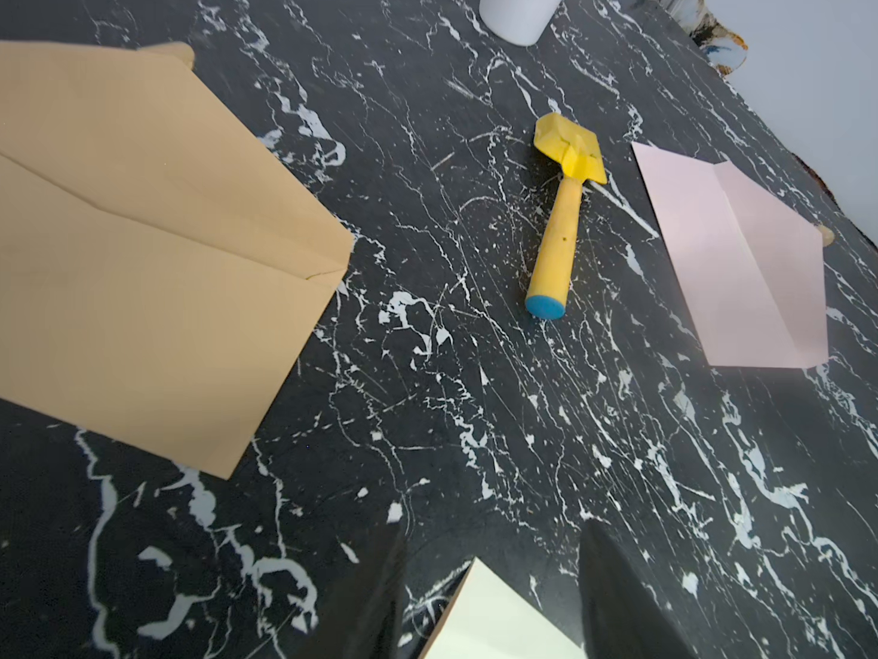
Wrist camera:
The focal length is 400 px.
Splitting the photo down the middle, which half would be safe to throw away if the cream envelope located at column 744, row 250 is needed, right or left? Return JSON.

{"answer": "left"}

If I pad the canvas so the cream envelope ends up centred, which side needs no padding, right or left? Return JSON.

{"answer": "left"}

